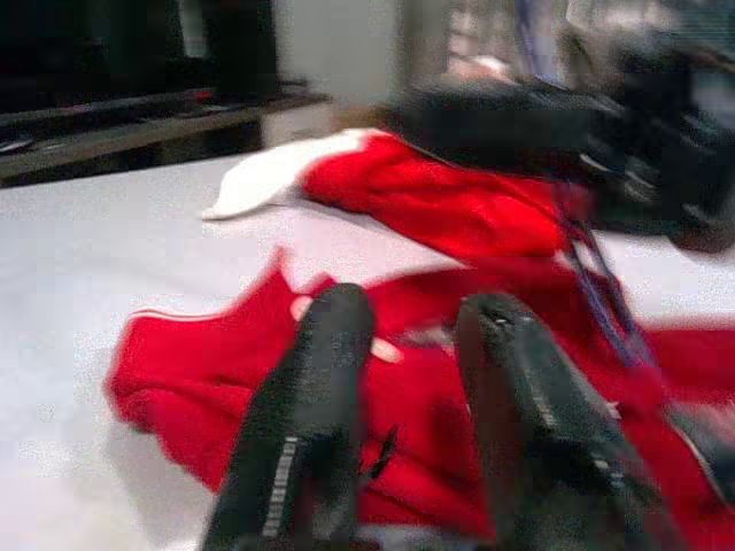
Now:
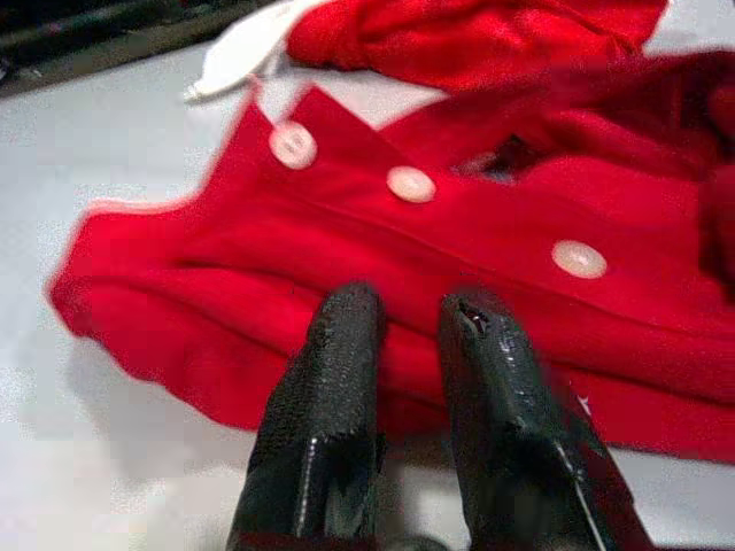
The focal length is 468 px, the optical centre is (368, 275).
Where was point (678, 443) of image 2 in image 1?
out of view
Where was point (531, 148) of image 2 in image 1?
hidden
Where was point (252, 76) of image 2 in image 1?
[266, 203]
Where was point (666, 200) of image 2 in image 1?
hidden
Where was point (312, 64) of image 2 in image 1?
[321, 201]
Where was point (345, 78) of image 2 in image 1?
[347, 218]
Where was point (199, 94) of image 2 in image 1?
[216, 216]
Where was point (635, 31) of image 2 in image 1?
hidden
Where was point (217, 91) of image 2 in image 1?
[233, 214]
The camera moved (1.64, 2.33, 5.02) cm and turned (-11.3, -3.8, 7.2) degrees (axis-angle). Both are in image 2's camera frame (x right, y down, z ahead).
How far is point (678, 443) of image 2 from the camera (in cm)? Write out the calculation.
In image 1: out of view, so can't triangulate
Depth ≈ 9.8 cm
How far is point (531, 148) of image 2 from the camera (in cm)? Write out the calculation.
In image 1: hidden, so can't triangulate
Depth ≈ 17.4 cm
